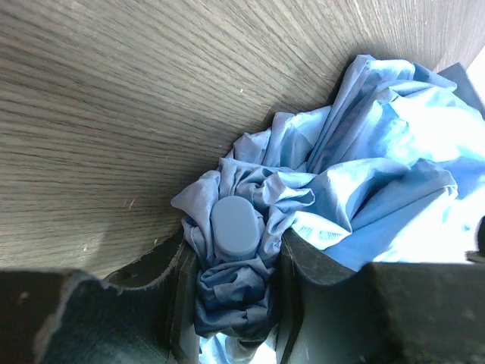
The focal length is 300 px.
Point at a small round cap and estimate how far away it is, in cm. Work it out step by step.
Pixel: (235, 227)
Opposite edges: (232, 195), (239, 256)
Size in pixels = sqrt((239 - 232)**2 + (256 - 195)**2) = 61 px
Physical size ~ 2.2 cm
Distance = focal length * physical size / size in pixels = 300 * 2.2 / 61 = 10.8 cm
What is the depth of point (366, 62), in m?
0.170
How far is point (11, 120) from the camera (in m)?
0.069
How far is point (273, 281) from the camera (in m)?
0.105
